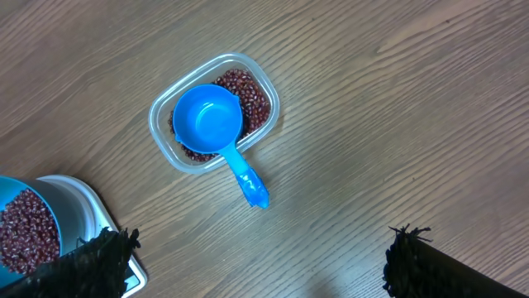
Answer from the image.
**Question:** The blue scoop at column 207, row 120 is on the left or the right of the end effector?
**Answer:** left

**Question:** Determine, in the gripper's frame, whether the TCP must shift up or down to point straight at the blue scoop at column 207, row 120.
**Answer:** down

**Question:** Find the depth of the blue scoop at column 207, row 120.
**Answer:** 37.3 cm

